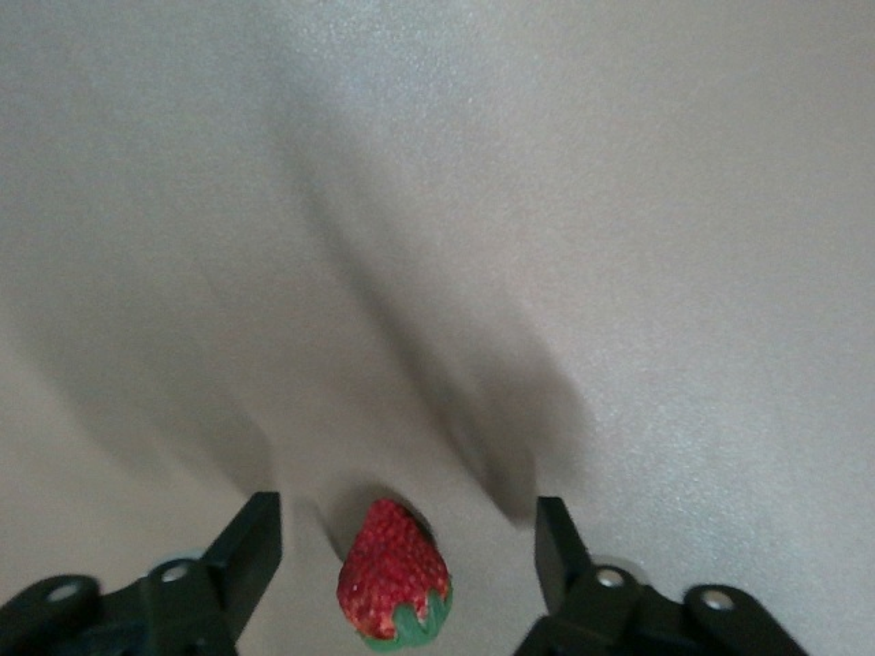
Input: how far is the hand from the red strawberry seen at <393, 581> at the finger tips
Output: Looks like 21 mm.
